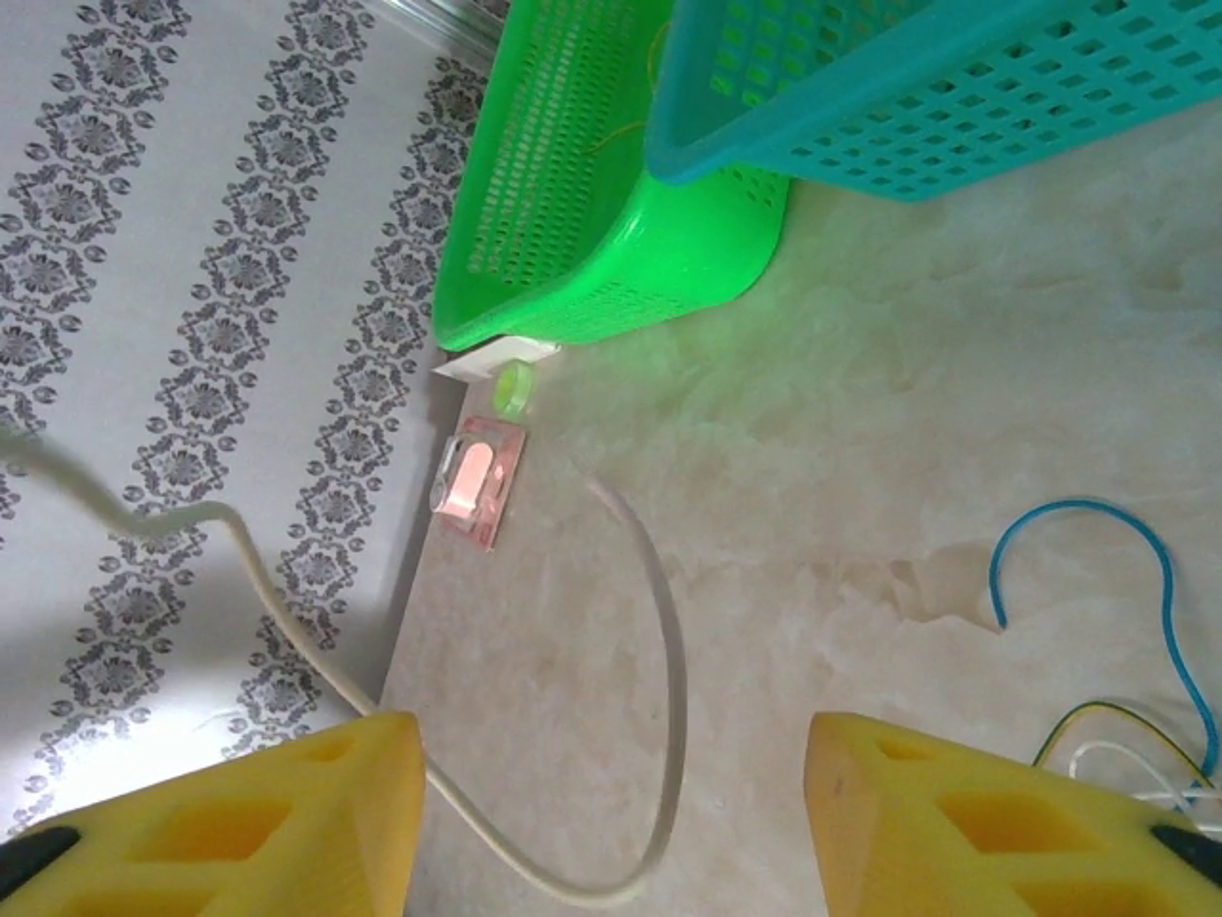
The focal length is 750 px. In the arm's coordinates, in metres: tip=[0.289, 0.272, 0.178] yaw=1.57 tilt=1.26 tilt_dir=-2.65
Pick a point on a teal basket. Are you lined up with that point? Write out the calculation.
Teal basket: pixel (892, 132)
Where the gripper would land if lowered straight down: (1205, 825)
Gap right in the image ≈ 0.011 m (as if seen from straight overhead; perspective puts the point's pixel left of the landing spot)
Gap up in the image ≈ 0.192 m
Image right, in the arm's axes = (cos(yaw), sin(yaw)) = (cos(1.57), sin(1.57)) = (0.001, 1.000)
Image up, in the arm's axes = (-sin(yaw), cos(yaw)) = (-1.000, 0.001)
Move = gap right * image right + gap up * image up = 0.011 * (0.001, 1.000) + 0.192 * (-1.000, 0.001) = (-0.192, 0.011) m
Goal = tip + move = (0.289, 0.272) + (-0.192, 0.011) = (0.097, 0.283) m
Distance to move = sqrt((-0.192)^2 + 0.011^2) = 0.192 m
Lined up (within 0.02 m)? 0.192 >= 0.02, so no
